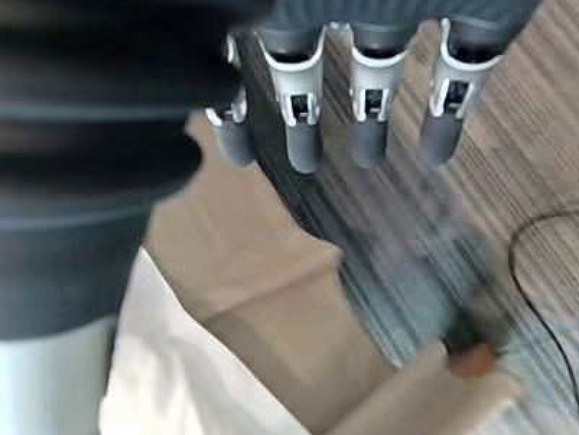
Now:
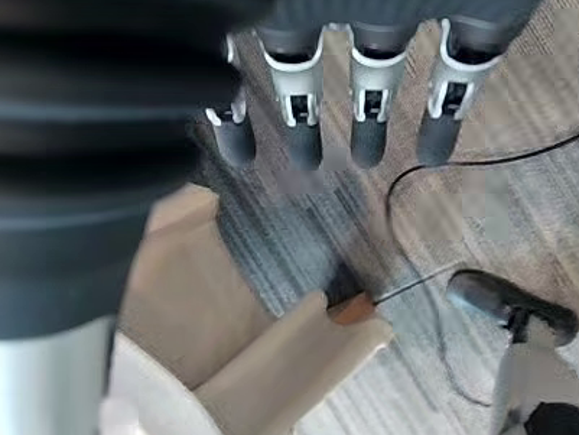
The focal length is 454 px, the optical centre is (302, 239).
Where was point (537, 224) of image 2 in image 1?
out of view
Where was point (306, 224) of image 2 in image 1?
[422, 273]
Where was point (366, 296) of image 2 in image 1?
[487, 348]
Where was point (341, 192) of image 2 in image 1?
[458, 241]
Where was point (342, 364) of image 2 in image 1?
[465, 421]
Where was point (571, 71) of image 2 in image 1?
out of view
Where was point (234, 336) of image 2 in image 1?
[354, 385]
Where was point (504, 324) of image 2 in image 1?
out of view
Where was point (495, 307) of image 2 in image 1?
out of view
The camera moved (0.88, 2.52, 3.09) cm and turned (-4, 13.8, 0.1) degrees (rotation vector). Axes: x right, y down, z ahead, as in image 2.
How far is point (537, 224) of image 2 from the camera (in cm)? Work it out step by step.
Same point in image 1: out of view, so can't triangulate
Estimated depth ≈ 63.3 cm
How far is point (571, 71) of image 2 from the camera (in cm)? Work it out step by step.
Same point in image 1: out of view, so can't triangulate
Estimated depth ≈ 56.2 cm
